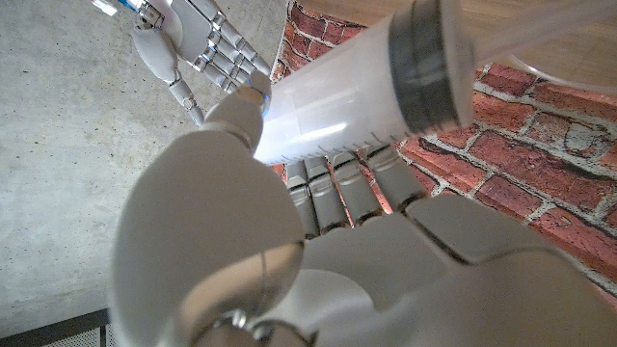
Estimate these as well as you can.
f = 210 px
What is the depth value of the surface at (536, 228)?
37.9 centimeters
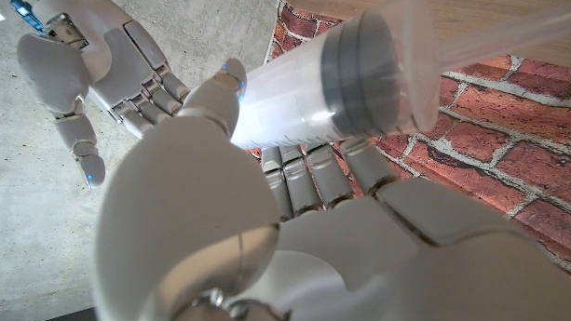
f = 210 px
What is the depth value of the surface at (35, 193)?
64.8 centimeters
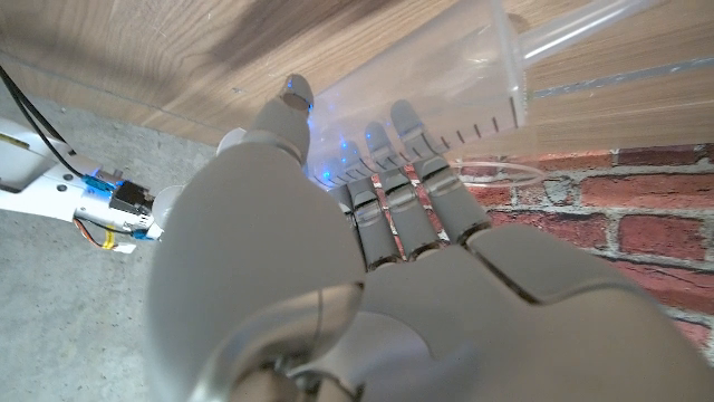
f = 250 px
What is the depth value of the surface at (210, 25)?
26.4 centimeters
